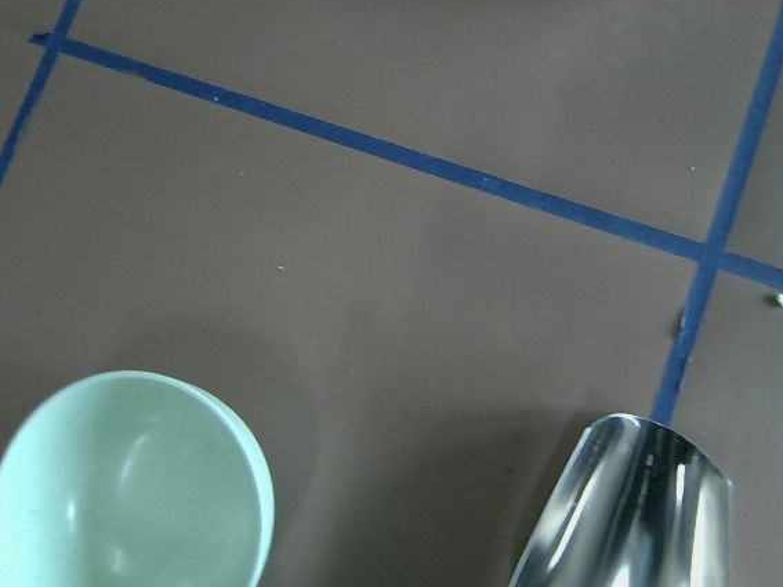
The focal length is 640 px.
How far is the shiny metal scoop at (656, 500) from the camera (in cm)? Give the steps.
Physical span: about 8.3 cm
Opposite edges: (548, 500), (731, 500)
Apparent span = 731 - 548 = 183 px
Depth = focal length * physical span / apparent span = 640 * 8.3 / 183 = 29.0 cm
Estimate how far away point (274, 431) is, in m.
0.340
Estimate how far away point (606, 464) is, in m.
0.303
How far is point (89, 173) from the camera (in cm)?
37.6
